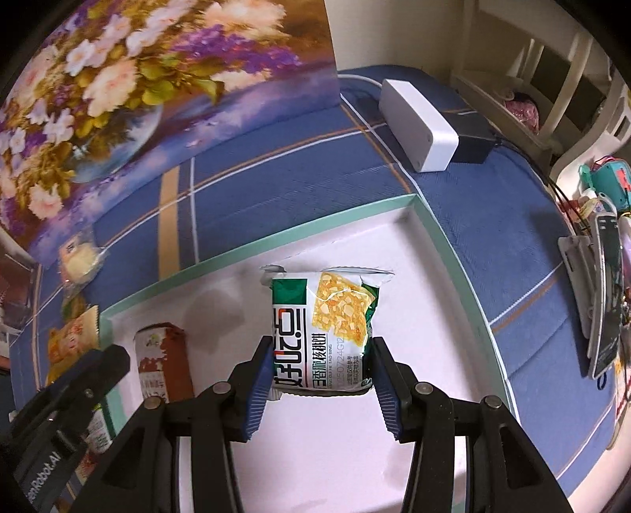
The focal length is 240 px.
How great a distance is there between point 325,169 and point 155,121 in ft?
0.68

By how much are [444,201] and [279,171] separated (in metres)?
0.16

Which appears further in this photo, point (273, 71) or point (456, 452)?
point (273, 71)

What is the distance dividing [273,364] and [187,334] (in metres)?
0.11

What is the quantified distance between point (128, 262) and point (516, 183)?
43.9cm

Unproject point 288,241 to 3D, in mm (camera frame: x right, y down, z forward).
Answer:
(-21, -25, 167)

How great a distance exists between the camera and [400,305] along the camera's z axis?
0.534 ft

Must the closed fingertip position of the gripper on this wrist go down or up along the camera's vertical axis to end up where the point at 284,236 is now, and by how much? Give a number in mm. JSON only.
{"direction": "up", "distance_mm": 64}

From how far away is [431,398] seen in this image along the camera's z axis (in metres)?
0.07

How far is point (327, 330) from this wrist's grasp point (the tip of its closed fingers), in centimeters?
2.6

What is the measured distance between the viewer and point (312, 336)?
0.11 metres

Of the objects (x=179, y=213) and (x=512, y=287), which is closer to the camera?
(x=512, y=287)

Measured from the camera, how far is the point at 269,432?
143mm

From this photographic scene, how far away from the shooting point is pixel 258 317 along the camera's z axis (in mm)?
171

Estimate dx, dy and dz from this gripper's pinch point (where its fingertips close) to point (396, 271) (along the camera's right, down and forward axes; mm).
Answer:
(55, -41, 42)

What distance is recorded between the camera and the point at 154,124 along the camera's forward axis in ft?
0.61

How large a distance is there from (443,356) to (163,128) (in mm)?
353

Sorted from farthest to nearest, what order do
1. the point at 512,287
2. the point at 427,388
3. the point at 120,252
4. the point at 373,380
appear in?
the point at 120,252 > the point at 512,287 > the point at 373,380 > the point at 427,388

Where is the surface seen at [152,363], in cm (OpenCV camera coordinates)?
(-12.4, 6.3, 14.0)

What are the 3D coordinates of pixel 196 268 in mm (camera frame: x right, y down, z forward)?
(-89, -6, 161)

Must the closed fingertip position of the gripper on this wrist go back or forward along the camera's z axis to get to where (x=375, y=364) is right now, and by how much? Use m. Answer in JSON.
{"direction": "back", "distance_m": 0.029}

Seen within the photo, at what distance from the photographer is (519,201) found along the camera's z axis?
181 millimetres

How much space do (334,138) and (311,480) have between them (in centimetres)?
30.6

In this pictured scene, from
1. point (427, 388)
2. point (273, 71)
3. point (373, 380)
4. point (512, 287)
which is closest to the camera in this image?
point (427, 388)

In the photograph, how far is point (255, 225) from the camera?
198 mm

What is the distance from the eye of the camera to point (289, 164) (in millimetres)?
217
